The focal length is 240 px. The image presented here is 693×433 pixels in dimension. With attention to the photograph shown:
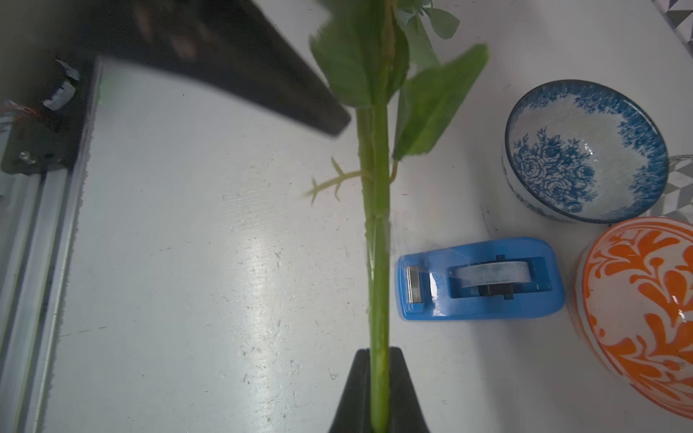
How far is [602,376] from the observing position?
19.3 centimetres

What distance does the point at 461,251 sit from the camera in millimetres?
193

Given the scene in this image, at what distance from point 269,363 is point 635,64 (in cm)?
50.5

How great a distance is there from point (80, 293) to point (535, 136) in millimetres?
459

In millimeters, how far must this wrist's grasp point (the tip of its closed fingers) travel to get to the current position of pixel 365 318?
122

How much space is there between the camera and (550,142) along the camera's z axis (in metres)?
0.234

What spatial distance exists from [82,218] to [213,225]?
14.3 cm

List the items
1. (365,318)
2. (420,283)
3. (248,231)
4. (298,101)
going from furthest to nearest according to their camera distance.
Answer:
(248,231) > (365,318) > (420,283) > (298,101)

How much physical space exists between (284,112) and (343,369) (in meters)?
0.194

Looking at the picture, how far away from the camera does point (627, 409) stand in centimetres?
18.6

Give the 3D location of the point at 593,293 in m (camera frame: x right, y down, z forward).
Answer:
(0.178, 0.050, 0.188)

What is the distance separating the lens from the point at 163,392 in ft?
0.667

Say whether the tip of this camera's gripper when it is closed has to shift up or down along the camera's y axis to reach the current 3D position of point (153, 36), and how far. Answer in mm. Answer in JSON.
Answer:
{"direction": "up", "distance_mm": 91}

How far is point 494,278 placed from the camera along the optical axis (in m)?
0.168

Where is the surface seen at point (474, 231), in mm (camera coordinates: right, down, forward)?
(106, 5, 232)

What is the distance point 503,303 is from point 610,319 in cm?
9.1

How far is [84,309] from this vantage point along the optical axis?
8.89 inches

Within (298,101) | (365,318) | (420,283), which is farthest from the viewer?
(365,318)

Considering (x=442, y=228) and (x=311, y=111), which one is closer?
(x=311, y=111)

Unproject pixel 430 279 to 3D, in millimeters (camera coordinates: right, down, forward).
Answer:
(53, 40, 192)

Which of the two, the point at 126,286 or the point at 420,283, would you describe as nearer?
the point at 420,283

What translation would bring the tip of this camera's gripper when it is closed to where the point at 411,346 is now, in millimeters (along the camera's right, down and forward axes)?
(40, 45, 110)

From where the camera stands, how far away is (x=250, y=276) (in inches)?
9.02

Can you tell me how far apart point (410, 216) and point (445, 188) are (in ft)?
0.151

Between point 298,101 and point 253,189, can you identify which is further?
point 253,189

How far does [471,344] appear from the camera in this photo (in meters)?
0.203

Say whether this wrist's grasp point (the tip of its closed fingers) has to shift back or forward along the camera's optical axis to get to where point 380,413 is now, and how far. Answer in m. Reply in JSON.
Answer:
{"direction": "back", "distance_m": 0.032}
